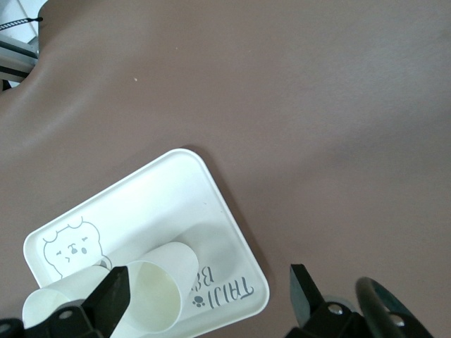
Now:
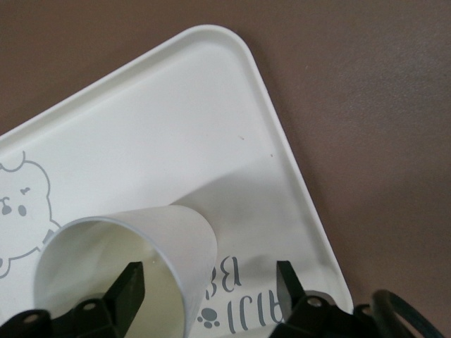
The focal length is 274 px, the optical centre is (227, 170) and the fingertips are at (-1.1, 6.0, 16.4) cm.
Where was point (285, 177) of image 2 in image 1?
[229, 223]
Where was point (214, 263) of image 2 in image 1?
[197, 271]
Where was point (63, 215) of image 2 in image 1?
[109, 251]
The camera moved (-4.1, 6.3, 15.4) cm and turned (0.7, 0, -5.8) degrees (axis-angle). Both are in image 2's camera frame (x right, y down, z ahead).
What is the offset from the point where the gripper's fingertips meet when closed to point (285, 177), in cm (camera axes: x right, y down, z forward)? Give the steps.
In image 1: (229, 223)
Lens distortion: small
With the camera's turn undone = (229, 223) rotated by (-0.7, 0, 5.8) degrees = (223, 226)
Shift in x = 223 − 285 = -62 px
Pixels from centre = 223 − 227 = -4 px
Depth = (focal length × move right − pixels from centre × move ahead) / shift = (274 × (-4.1) − (-4) × 15.4) / (-62) = (-1123.4 − (-61.6)) / (-62) = -1061.8 / (-62) = 17.1 cm
Right of the camera = (x − centre x) × depth / focal length = (285 − 227) × 17.1 / 274 = 3.6 cm
Down from the camera = (y − centre y) × depth / focal length = (177 − 170) × 17.1 / 274 = 0.4 cm
From the fingertips = (right, down, depth) − fingertips = (3.6, 0.4, 17.1) − (-1.1, 6.0, 16.4) = (4.7, -5.6, 0.7) cm
Would the fingertips close on that exact spot? no
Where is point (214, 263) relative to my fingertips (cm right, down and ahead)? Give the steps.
In image 1: (197, 271)
Lens distortion: small
With the camera's turn undone = (197, 271) rotated by (-0.7, 0, 5.8) degrees = (187, 271)
Shift in x = 187 − 214 = -27 px
Pixels from centre = 187 − 227 = -40 px
Depth = (focal length × move right − pixels from centre × move ahead) / shift = (274 × (-4.1) − (-40) × 15.4) / (-27) = (-1123.4 − (-616)) / (-27) = -507.4 / (-27) = 18.8 cm
Right of the camera = (x − centre x) × depth / focal length = (214 − 227) × 18.8 / 274 = -0.9 cm
Down from the camera = (y − centre y) × depth / focal length = (263 − 170) × 18.8 / 274 = 6.4 cm
From the fingertips = (right, down, depth) − fingertips = (-0.9, 6.4, 18.8) − (-1.1, 6.0, 16.4) = (0.2, 0.4, 2.4) cm
Would the fingertips close on that exact spot? no
